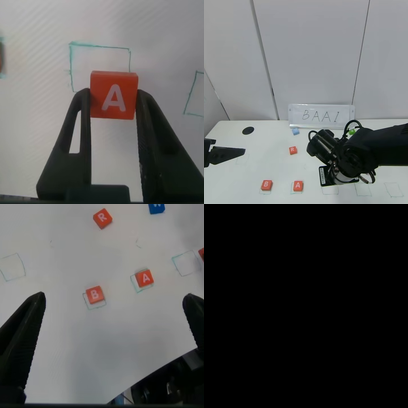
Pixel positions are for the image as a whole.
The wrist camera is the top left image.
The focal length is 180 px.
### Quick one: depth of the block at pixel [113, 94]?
11.8 cm or so.

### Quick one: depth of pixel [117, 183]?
23.5 cm or so.

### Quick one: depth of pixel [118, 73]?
11.9 cm or so.

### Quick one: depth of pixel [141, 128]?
9.7 cm or so.

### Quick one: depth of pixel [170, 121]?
19.8 cm or so.

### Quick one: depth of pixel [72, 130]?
9.6 cm or so.

